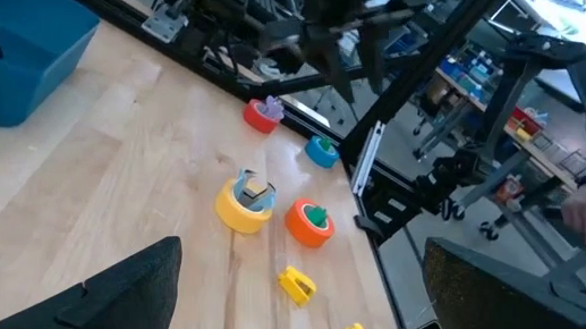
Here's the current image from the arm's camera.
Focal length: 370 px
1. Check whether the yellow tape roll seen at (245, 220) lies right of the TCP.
nope
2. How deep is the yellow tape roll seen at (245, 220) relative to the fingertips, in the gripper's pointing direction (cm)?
approximately 26.0 centimeters
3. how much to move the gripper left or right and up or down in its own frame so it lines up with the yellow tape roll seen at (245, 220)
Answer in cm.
left by 3.2 centimeters, down by 11.5 centimeters
